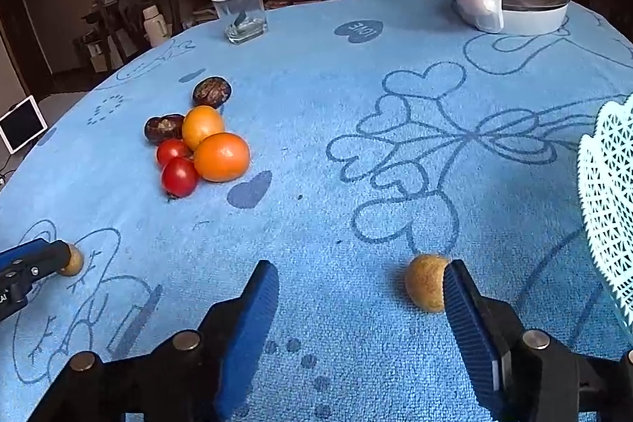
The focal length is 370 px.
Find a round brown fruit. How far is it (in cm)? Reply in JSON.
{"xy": [423, 274], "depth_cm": 15.6}
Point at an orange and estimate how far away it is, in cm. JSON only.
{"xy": [222, 157], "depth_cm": 24.2}
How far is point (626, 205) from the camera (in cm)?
16.9
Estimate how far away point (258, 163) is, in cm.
26.8
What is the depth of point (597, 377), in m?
0.063
